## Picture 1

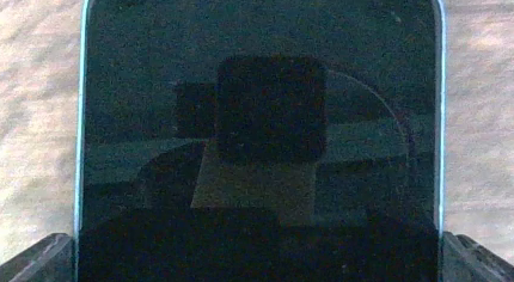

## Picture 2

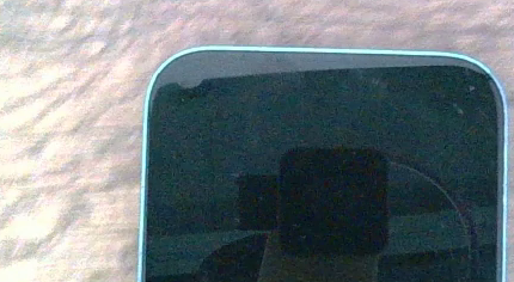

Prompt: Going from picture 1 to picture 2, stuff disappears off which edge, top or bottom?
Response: bottom

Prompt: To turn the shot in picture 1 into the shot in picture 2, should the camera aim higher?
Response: yes

